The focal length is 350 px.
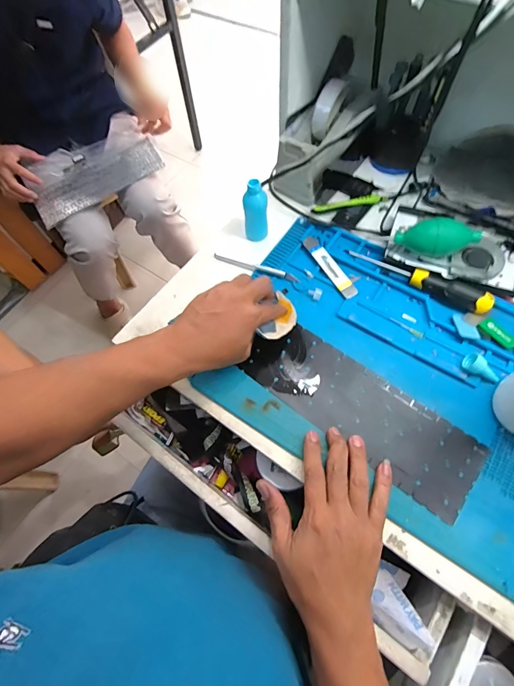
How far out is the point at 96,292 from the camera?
1018 millimetres

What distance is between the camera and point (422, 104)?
1.684ft

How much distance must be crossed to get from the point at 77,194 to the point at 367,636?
1002 mm

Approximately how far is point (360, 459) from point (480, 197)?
0.449 m

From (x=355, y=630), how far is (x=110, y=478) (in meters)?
1.094

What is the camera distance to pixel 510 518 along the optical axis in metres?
0.361

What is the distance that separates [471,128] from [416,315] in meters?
0.337

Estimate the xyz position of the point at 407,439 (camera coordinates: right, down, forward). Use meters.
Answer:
(0.174, 0.112, 0.399)

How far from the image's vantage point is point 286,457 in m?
0.398

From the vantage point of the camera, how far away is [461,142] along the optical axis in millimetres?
567

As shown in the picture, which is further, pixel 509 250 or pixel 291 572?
pixel 509 250

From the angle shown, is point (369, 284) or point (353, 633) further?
point (369, 284)

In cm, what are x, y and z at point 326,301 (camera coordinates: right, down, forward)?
(9.7, -5.7, 48.3)

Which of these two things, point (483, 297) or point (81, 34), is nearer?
point (483, 297)

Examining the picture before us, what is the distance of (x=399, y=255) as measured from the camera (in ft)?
1.634

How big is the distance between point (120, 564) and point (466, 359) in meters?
0.429

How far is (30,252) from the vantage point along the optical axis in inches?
55.12

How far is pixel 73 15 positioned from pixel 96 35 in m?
0.083

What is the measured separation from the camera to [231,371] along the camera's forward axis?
1.468ft

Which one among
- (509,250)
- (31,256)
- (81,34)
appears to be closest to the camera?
(509,250)

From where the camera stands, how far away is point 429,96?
502 millimetres

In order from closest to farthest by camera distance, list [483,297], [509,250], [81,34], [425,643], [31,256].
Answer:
[425,643], [483,297], [509,250], [81,34], [31,256]

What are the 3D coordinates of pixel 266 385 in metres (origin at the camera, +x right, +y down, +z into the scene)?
(0.011, 0.054, 0.439)
